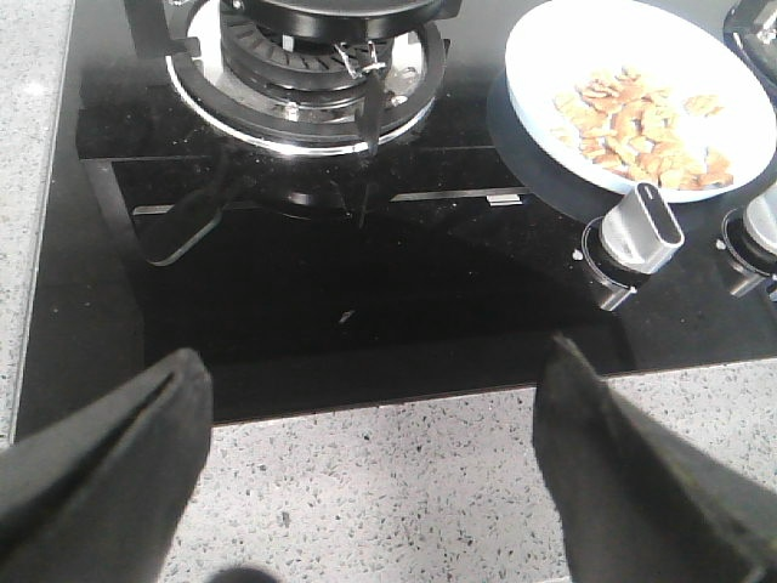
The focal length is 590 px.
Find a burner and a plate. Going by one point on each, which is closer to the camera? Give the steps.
Burner: pixel (293, 102), depth ≈ 35.6 cm
Plate: pixel (567, 39), depth ≈ 43.2 cm
Comparison: 35.6 < 43.2
Closer to the camera: burner
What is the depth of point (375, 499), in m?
0.26
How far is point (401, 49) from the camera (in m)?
0.40
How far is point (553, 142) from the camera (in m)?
0.35
